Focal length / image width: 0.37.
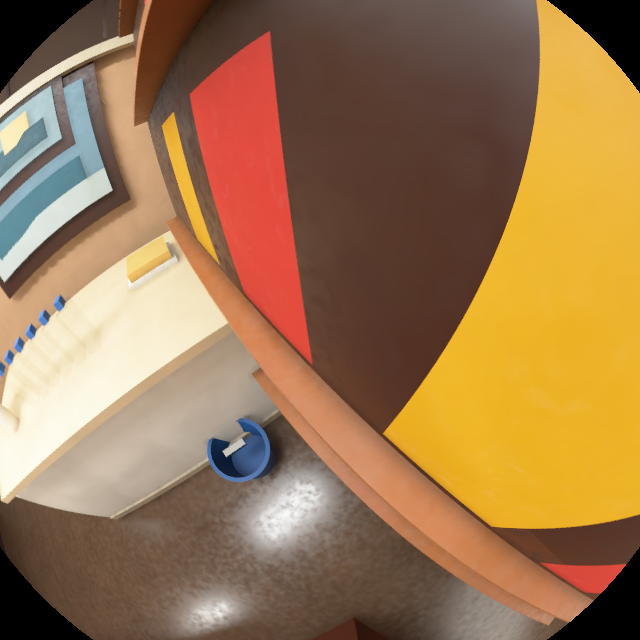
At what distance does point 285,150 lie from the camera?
155 millimetres

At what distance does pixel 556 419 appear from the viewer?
83 mm

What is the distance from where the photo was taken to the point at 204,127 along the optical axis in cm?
23.5

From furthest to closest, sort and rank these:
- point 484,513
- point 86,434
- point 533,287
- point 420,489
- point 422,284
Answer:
1. point 86,434
2. point 420,489
3. point 484,513
4. point 422,284
5. point 533,287

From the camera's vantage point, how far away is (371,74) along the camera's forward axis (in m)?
0.07

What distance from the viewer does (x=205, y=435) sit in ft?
3.69

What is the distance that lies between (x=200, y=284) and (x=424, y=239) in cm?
97.9

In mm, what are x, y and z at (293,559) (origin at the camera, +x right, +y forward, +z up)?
(-161, 901, -1455)

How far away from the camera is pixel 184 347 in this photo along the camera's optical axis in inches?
27.51

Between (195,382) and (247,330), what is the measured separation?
1.848 ft

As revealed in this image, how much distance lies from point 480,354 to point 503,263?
0.06 m

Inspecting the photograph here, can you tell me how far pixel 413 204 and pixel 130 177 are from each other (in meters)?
2.14

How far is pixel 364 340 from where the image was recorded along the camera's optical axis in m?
0.23

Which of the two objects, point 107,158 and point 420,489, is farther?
point 107,158

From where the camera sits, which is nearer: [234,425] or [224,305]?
[224,305]

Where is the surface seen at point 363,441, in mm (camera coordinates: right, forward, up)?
(70, 340, -194)

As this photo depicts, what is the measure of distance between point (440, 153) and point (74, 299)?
76.51 inches

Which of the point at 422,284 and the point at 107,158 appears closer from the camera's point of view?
the point at 422,284

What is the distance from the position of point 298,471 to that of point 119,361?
121.4 cm

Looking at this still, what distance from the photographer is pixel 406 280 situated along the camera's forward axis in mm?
142

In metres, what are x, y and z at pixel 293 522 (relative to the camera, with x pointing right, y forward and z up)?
(-0.163, 1.076, -1.249)

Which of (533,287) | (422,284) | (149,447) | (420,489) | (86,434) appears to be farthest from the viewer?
(149,447)

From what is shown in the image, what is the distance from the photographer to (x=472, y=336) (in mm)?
120
